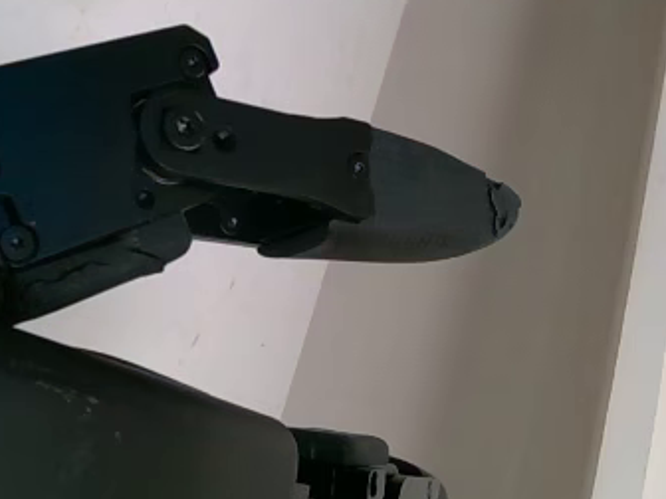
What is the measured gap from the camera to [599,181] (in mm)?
890

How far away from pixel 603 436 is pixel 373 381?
0.26 m

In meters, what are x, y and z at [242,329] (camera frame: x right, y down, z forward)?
(-0.068, 0.059, 0.579)

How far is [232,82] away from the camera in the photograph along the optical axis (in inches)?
17.88

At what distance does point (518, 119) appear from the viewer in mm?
909

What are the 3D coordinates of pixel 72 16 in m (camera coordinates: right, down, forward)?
(-0.106, -0.095, 0.305)

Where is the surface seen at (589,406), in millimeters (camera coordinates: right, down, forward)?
(262, 162, 844)

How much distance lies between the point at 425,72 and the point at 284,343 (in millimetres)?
411

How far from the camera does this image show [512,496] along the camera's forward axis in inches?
32.85

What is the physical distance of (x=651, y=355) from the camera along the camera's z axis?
2.305ft

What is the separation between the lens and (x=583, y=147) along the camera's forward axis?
35.34 inches

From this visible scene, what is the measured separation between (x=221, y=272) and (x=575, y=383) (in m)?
0.49

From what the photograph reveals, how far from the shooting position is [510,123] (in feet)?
2.98

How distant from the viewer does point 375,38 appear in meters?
0.68

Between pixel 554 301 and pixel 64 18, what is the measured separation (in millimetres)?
680

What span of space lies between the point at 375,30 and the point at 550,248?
342 millimetres

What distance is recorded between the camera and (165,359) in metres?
0.47
